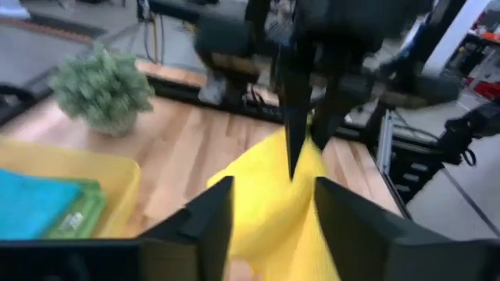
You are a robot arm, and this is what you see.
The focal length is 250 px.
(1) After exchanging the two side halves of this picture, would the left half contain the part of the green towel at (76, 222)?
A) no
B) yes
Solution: A
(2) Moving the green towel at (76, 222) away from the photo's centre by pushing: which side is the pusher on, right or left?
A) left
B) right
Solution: B
